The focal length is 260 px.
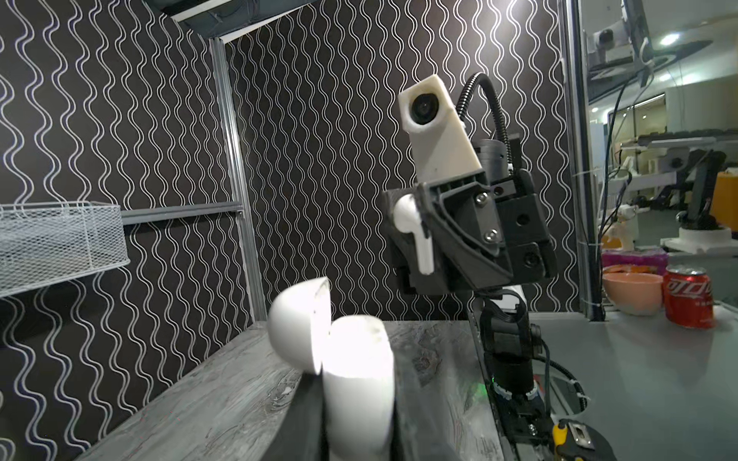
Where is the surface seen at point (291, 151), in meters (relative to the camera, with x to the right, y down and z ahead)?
(-0.243, -0.204, 0.878)

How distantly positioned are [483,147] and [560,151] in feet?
1.85

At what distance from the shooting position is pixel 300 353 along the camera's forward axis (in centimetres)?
7.1

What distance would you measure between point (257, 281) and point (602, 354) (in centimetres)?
98.6

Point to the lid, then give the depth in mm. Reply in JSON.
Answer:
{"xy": [299, 323], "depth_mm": 72}

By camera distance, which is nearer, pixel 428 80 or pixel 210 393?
pixel 428 80

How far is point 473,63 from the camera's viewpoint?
681mm

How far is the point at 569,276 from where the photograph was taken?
0.68 metres

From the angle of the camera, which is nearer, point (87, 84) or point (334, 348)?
point (334, 348)

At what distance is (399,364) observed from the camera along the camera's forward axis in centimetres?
8.1

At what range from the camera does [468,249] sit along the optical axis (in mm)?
120

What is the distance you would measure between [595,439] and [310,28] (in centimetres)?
104.0

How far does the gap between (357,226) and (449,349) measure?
0.41 m

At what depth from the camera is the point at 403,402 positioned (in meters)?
0.07

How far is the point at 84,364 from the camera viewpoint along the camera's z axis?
20.27 inches

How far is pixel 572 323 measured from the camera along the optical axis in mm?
639

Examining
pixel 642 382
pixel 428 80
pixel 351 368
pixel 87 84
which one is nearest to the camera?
pixel 351 368

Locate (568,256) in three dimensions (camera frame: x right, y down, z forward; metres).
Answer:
(0.540, 0.099, 0.674)
